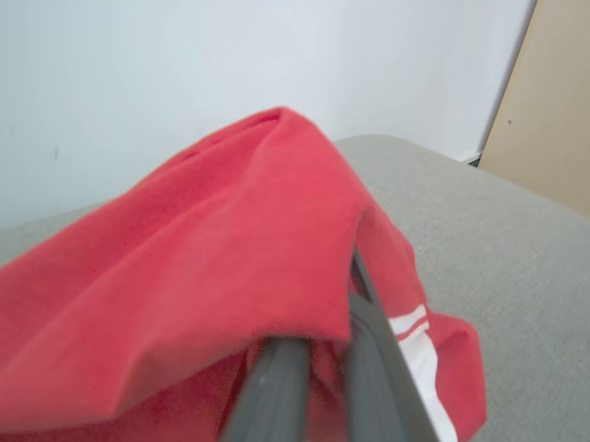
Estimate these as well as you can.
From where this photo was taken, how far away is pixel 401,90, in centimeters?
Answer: 82 cm
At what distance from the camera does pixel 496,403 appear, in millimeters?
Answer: 205 mm
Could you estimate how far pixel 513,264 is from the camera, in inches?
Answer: 13 in
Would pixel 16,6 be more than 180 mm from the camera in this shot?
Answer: yes
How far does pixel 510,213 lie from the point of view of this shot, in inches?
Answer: 17 in
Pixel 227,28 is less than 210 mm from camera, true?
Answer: no
